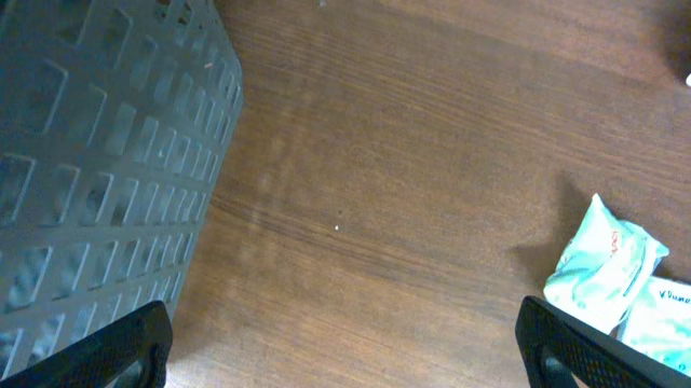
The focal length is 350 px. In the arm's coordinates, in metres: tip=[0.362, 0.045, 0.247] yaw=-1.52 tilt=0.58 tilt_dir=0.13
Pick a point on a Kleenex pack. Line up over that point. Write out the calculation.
Kleenex pack: at (612, 254)
Going straight down, the gripper lands at: (359, 261)
Gap right in the picture ≈ 0.222 m
Gap up in the picture ≈ 0.010 m
Picture right, in the arm's axes = (cos(yaw), sin(yaw)) = (cos(-1.52), sin(-1.52)) = (0.051, -0.999)
Picture up, in the arm's axes = (-sin(yaw), cos(yaw)) = (0.999, 0.051)
Move = gap right × picture right + gap up × picture up = 0.222 × (0.051, -0.999) + 0.010 × (0.999, 0.051) = (0.021, -0.221) m
New position = tip + move = (0.362, 0.045) + (0.021, -0.221) = (0.383, -0.176) m
Distance to move = √(0.021² + (-0.221)²) = 0.222 m
Already lined up (within 0.02 m)? 0.222 ≥ 0.02, so no
